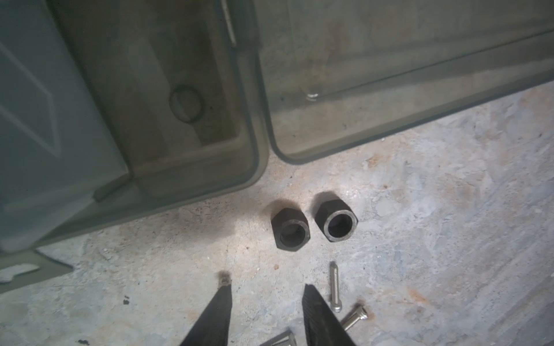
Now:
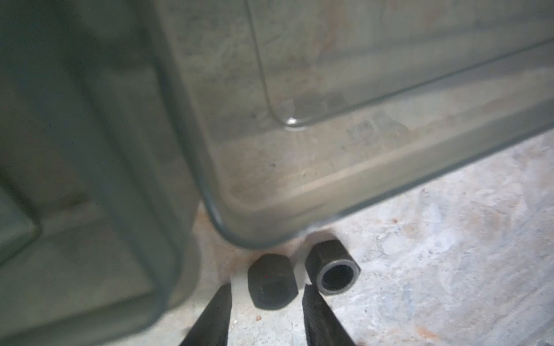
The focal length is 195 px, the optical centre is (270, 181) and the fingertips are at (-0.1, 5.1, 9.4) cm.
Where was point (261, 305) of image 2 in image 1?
[282, 246]
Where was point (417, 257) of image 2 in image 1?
[405, 220]
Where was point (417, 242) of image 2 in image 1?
[404, 206]
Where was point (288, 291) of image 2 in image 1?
[302, 235]
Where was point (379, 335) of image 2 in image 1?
[376, 294]
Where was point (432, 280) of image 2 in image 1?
[418, 243]
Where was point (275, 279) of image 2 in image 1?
[294, 222]
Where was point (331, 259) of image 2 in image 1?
[335, 210]
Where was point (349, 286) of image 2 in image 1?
[350, 234]
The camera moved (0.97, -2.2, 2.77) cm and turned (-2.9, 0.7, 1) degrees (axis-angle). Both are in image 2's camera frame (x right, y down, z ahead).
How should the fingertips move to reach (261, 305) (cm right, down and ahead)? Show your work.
Match in image 1: (282, 246)
Lens distortion: small
With the camera's turn undone = (282, 246) rotated by (2.9, -0.7, -1) degrees = (280, 235)
Disparity in y = 235 - 305 = -70 px
Pixels from centre = 235 - 181 = 54 px
Depth = (focal length · move down - pixels from centre · move ahead) / disparity = (195 · (-2.2) - 54 · 2.77) / (-70) = (-429 - 149.58) / (-70) = -578.58 / (-70) = 8.3 cm
Right of the camera ≈ -0.4 cm
Down from the camera ≈ 4.9 cm
Offset = (right, down, depth) - fingertips = (-0.4, 4.9, 8.3) - (-0.1, 5.1, 9.4) = (-0.3, -0.2, -1.1) cm
Between the fingers? yes
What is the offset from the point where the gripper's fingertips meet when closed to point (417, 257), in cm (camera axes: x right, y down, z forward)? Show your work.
Match in image 1: (405, 220)
Lens distortion: small
With the camera's turn undone = (405, 220) rotated by (2.9, -0.7, -1) degrees = (401, 207)
Disparity in y = 207 - 257 = -50 px
Pixels from centre = 207 - 181 = 26 px
Depth = (focal length · move down - pixels from centre · move ahead) / disparity = (195 · (-2.2) - 26 · 2.77) / (-50) = (-429 - 72.02) / (-50) = -501.02 / (-50) = 10.0 cm
Right of the camera ≈ 7.6 cm
Down from the camera ≈ 3.7 cm
Offset = (right, down, depth) - fingertips = (7.6, 3.7, 10.0) - (-0.1, 5.1, 9.4) = (7.7, -1.4, 0.6) cm
Between the fingers? no
